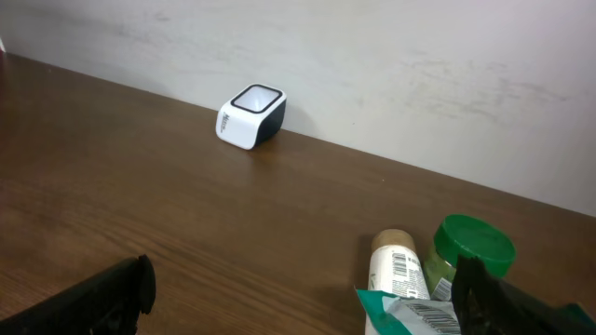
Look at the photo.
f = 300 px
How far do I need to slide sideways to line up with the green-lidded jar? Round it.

right by 6 inches

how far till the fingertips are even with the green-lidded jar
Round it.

6 inches

